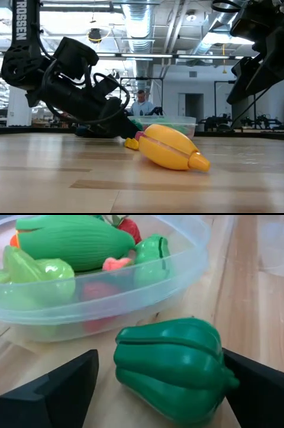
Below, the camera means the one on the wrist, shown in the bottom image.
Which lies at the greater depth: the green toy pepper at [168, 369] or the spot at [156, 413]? spot at [156, 413]
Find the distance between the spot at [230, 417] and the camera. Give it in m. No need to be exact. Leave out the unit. 0.10
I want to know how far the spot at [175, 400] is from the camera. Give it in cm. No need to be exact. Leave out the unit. 8
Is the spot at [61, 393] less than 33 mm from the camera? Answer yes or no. No.
